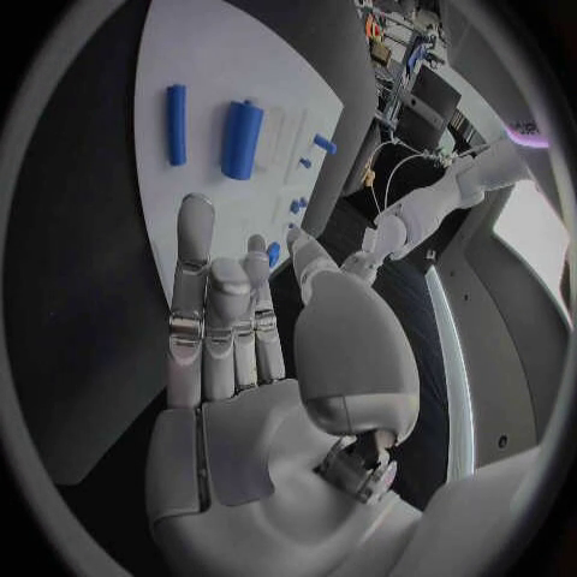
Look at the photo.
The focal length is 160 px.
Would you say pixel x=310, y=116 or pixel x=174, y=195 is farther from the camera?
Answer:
Of pixel x=310, y=116 and pixel x=174, y=195, the more remote from the camera is pixel x=310, y=116.
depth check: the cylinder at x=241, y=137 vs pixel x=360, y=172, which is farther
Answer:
Between the cylinder at x=241, y=137 and pixel x=360, y=172, the greater distance from the camera belongs to pixel x=360, y=172.
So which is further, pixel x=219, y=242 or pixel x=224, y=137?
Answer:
In this photo, of pixel x=219, y=242 and pixel x=224, y=137, the more distant one is pixel x=219, y=242.
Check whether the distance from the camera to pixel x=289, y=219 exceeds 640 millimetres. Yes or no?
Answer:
No.
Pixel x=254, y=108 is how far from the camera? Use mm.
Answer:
The distance between the camera and pixel x=254, y=108 comes out to 107 millimetres.
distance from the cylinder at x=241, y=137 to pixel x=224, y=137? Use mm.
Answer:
The actual distance between the cylinder at x=241, y=137 and pixel x=224, y=137 is close to 25 millimetres.
